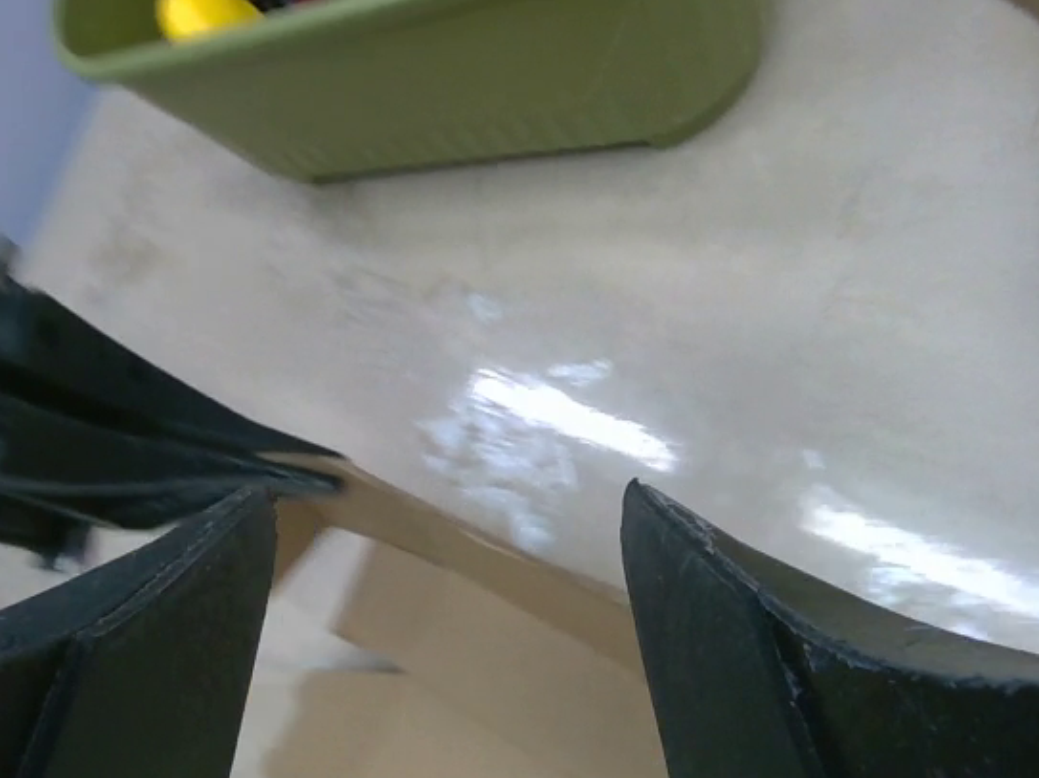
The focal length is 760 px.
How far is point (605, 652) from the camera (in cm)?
34.9
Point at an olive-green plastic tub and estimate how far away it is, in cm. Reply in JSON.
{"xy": [548, 44], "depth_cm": 31.0}
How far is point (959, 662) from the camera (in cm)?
6.1
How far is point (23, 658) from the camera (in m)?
0.07
